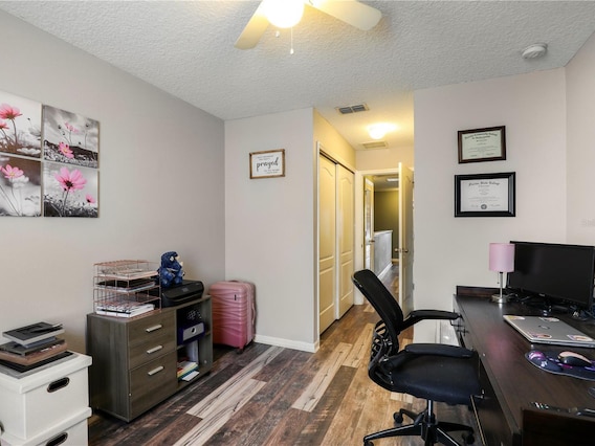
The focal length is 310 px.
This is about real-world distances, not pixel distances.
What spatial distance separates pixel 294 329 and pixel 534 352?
7.30ft

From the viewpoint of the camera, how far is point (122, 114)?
229 centimetres

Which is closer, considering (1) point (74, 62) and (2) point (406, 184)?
(1) point (74, 62)

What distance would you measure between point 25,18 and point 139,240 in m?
1.54

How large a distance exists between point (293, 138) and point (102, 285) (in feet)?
7.07

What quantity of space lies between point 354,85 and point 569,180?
68.8 inches

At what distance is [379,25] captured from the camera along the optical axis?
1.84m

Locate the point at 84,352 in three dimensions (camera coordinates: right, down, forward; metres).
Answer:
(-1.44, 0.87, 2.00)

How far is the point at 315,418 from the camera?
2037 millimetres

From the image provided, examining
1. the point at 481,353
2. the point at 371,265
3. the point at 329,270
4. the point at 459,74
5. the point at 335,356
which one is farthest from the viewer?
the point at 371,265

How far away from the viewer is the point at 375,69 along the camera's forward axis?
236 centimetres

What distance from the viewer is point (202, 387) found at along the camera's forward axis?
2381 millimetres

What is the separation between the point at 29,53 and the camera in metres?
1.73

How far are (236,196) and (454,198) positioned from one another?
2.17 m

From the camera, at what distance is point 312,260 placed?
3073mm

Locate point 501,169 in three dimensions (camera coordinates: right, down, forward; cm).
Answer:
(162, -43, 251)

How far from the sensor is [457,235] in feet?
8.70

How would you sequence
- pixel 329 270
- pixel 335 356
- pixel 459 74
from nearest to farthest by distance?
pixel 459 74 < pixel 335 356 < pixel 329 270

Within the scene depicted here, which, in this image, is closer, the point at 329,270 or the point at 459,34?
the point at 459,34

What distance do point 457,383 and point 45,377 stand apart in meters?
2.01

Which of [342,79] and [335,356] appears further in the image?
[335,356]

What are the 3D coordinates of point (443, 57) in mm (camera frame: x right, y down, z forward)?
(1027, -1173, 2205)

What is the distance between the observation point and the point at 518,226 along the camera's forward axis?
2.48 metres
